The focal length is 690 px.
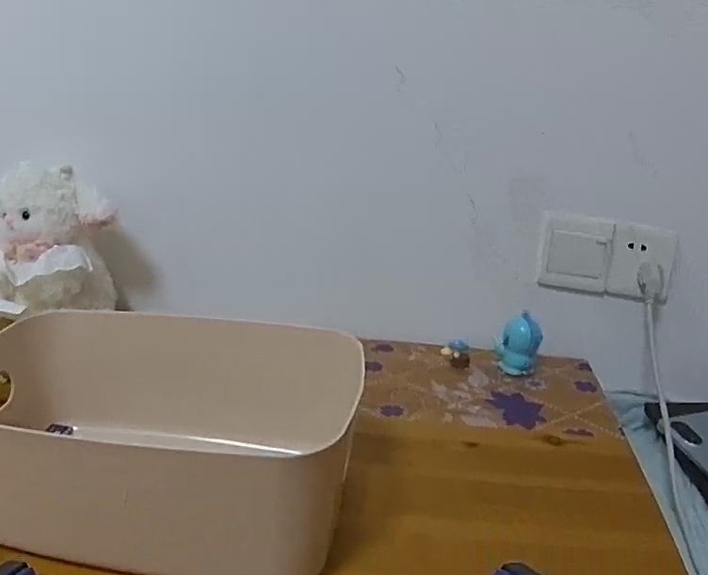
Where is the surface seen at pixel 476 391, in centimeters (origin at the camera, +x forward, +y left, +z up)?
(75.2, -13.4, -10.9)

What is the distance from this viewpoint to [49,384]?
22.94 inches

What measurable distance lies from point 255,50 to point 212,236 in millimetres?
231

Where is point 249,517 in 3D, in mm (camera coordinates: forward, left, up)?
(399, 61, -136)

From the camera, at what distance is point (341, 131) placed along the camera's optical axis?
796 mm

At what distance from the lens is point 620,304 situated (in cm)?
84.1

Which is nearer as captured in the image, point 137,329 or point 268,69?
point 137,329

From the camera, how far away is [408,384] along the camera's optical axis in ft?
2.477

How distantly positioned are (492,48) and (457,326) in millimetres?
336

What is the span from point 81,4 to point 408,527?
68.5cm

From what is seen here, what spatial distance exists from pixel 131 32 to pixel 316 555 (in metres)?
0.632

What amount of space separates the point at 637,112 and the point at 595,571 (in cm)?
53.4

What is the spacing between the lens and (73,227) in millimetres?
748

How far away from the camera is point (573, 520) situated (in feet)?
1.747

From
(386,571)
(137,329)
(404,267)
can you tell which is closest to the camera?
(386,571)

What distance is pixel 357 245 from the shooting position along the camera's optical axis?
83.7cm

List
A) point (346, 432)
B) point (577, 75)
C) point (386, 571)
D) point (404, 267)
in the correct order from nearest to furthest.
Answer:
1. point (346, 432)
2. point (386, 571)
3. point (577, 75)
4. point (404, 267)

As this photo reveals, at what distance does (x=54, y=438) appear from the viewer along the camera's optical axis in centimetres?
38.4

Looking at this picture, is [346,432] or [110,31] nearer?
[346,432]

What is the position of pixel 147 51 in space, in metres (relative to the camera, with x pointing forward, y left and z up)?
(0.774, 0.233, 0.285)

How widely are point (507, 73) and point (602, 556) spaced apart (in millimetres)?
524

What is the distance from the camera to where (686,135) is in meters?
0.772
